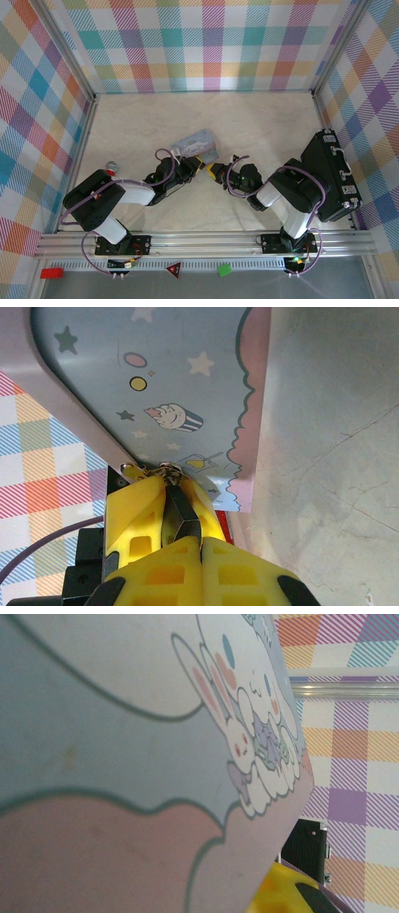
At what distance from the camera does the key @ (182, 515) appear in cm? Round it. 10 centimeters
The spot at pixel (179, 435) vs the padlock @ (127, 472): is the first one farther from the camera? no
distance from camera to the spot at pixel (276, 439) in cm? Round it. 22 centimeters
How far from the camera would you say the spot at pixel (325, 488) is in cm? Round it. 16 centimeters
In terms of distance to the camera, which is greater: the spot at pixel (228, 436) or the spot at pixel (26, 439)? the spot at pixel (26, 439)
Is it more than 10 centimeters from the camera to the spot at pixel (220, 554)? no
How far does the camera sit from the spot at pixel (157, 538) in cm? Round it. 11 centimeters
